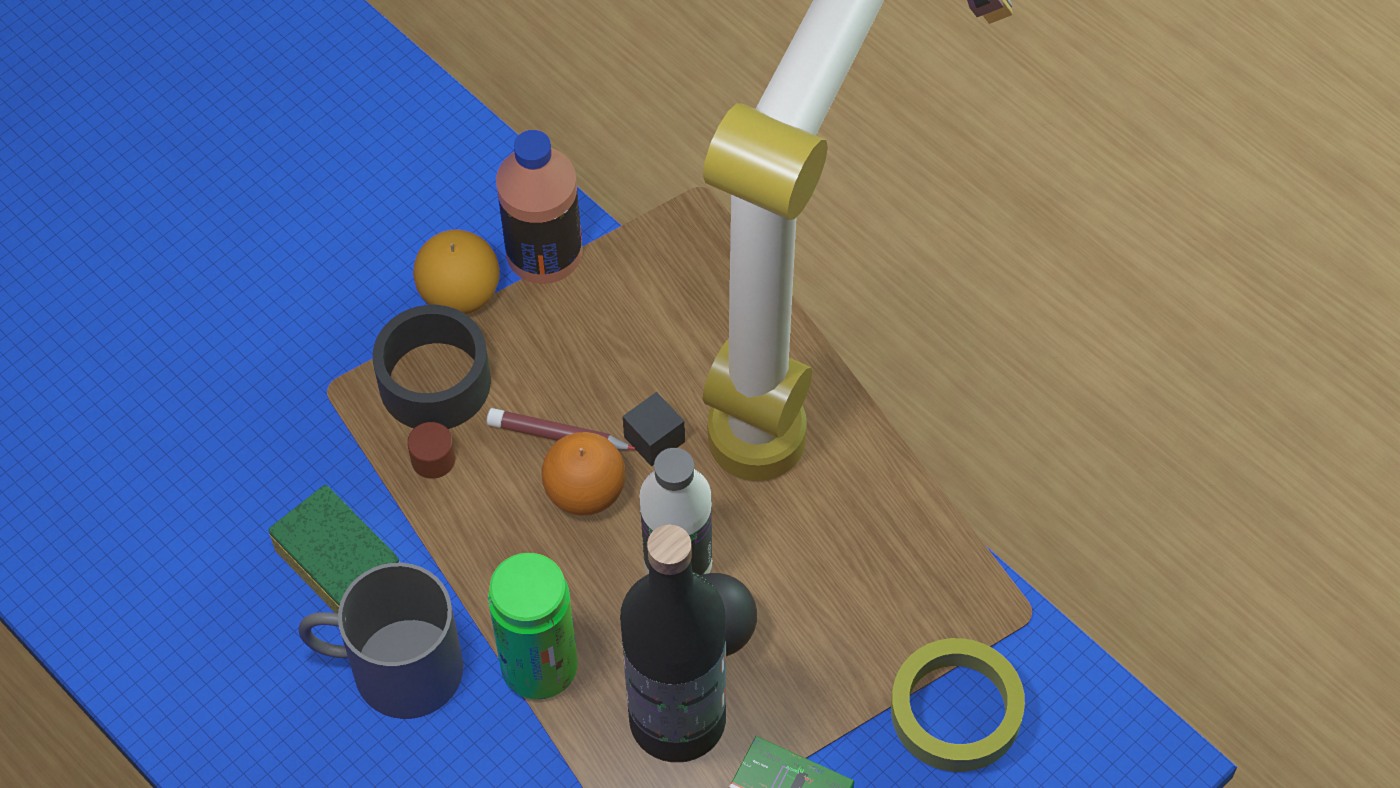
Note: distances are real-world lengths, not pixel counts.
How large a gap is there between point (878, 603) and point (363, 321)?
50.5 cm

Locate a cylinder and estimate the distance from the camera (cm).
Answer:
(431, 450), 220.8 cm

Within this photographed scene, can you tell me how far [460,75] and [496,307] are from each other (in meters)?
1.32

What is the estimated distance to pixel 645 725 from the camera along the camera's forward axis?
206.0 centimetres

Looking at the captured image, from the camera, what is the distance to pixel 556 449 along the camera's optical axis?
2.18 metres

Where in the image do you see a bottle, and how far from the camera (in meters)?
(674,653), 1.937 meters

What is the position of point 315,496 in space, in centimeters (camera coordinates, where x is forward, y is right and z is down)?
(218.4, -30.9, 8.2)

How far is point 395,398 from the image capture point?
2221 mm

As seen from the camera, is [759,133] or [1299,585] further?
[1299,585]

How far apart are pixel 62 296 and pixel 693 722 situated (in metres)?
0.69

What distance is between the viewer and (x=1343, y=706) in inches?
122.90

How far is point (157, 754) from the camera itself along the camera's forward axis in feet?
6.94

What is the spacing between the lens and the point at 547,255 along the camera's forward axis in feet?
7.50

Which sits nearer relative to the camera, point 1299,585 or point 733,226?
point 733,226

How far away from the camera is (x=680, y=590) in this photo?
189.4 centimetres

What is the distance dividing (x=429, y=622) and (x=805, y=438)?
0.34 metres

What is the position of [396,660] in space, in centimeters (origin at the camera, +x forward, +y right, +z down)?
(214.9, -24.0, 21.0)

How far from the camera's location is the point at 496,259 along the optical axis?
2286 millimetres
